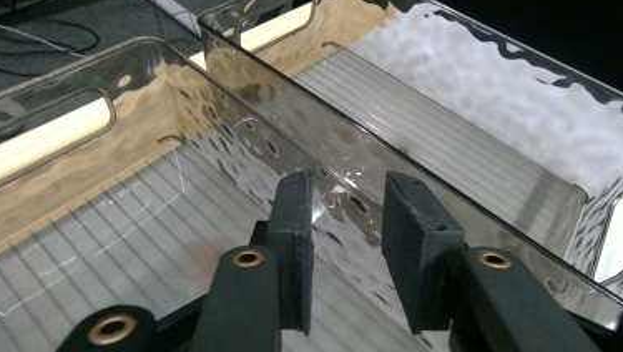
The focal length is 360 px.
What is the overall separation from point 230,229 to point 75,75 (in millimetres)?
111

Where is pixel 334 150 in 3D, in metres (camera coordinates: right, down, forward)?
(0.013, -0.014, 0.194)

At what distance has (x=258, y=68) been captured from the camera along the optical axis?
199mm

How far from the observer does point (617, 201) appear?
21.8 centimetres

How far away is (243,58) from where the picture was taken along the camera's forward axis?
20.4 cm

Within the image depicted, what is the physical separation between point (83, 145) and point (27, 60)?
1430 millimetres

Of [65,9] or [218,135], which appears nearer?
[218,135]

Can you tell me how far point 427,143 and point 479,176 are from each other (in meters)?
0.045

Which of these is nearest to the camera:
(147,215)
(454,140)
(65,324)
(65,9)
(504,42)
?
(65,324)

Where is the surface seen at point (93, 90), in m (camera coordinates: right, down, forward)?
(-0.113, -0.044, 0.189)

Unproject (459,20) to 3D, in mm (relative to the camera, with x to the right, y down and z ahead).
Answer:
(109, -114, 262)

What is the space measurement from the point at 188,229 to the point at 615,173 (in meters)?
0.289

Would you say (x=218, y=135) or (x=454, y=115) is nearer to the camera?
(x=218, y=135)

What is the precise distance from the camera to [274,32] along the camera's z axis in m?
0.281

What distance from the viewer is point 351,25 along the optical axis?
326 millimetres

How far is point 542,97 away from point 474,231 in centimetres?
15.7

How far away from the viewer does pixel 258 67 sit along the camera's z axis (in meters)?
0.198

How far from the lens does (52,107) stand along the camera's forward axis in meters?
0.178

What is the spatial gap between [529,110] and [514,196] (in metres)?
0.066

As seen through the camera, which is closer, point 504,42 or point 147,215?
point 147,215

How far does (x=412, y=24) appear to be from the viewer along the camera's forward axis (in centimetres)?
28.7

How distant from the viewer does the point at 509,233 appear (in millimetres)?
146

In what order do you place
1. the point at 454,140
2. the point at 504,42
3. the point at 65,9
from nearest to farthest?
the point at 504,42, the point at 454,140, the point at 65,9
